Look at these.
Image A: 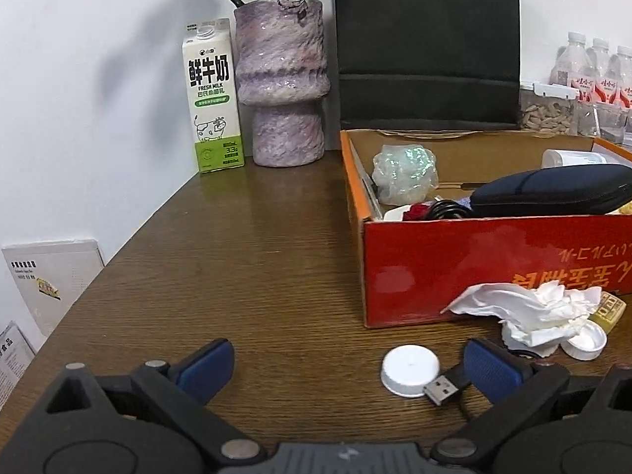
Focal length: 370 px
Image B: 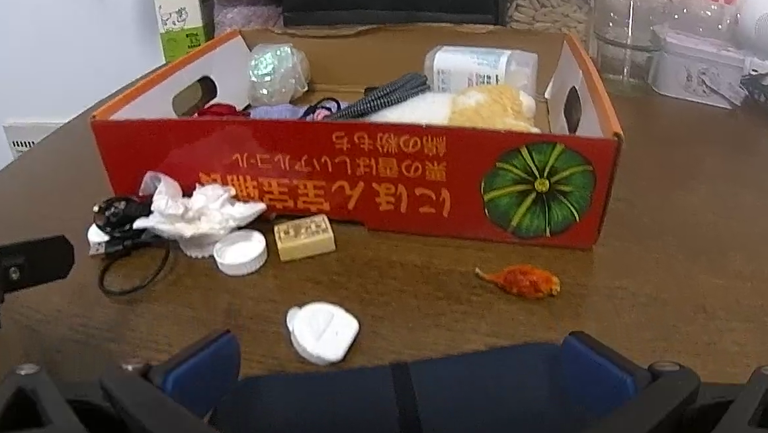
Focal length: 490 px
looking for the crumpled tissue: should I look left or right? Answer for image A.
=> right
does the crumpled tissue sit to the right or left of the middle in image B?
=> left
